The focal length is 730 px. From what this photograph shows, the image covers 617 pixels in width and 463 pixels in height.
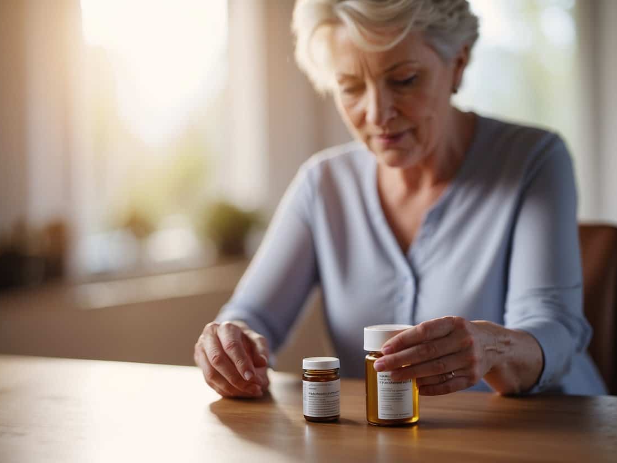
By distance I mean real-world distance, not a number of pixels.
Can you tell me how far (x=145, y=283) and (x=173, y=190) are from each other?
1.99 ft

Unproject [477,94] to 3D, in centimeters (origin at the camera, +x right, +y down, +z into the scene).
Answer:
(81, -65, 349)

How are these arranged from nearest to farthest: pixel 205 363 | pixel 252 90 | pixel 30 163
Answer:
pixel 205 363
pixel 30 163
pixel 252 90

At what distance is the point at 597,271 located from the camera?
1.57 meters

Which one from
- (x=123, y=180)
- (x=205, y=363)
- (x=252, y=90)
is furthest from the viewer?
(x=252, y=90)

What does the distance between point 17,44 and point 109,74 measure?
552 mm

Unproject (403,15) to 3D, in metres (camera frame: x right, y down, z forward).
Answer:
(0.17, -0.38, 1.30)

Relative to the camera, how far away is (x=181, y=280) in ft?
9.47

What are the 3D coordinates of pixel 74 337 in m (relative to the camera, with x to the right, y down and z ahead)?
(-0.71, 0.32, 2.21)

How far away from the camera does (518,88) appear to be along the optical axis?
135 inches

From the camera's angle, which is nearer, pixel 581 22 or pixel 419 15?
pixel 419 15

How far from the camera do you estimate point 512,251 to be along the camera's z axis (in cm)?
137

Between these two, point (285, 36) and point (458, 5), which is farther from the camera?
point (285, 36)

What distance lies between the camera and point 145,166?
3.08 meters

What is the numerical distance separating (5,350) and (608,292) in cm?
160

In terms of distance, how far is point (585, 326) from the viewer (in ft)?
4.13

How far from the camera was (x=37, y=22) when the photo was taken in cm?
243

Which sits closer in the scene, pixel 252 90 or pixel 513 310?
pixel 513 310

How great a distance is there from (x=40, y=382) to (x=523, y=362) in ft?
2.79

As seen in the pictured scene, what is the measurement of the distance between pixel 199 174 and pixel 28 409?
2.33 m

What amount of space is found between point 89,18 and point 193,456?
2322mm

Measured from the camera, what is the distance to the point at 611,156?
3.34 m

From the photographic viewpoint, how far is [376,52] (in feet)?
4.28
